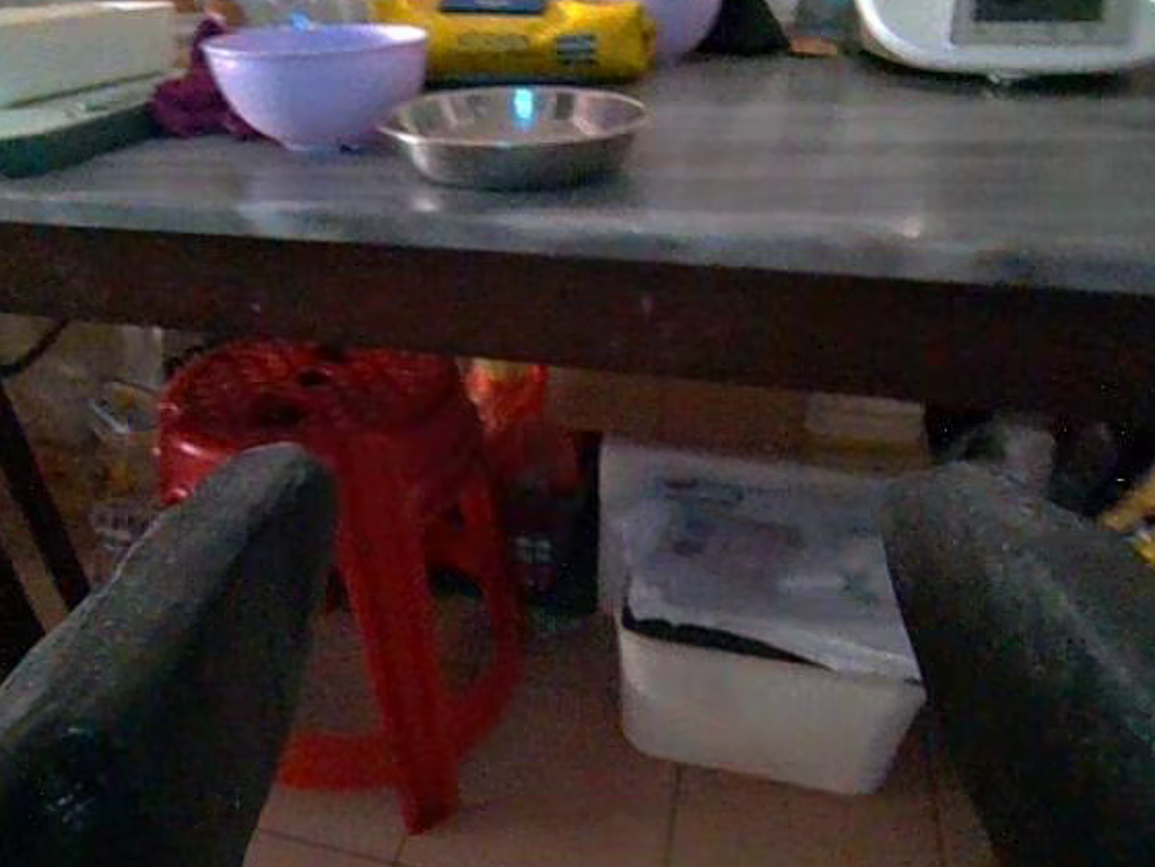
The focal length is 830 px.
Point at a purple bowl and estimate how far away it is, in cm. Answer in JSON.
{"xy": [298, 98], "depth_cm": 50.3}
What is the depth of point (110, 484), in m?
1.045
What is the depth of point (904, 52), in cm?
67.7
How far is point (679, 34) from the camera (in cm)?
79.9
